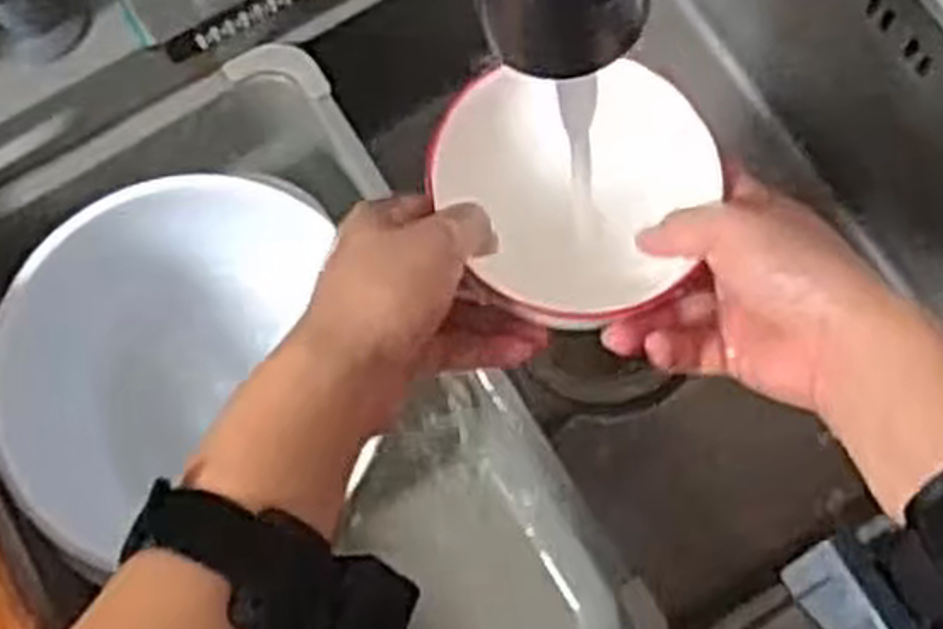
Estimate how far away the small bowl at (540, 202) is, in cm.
51.0
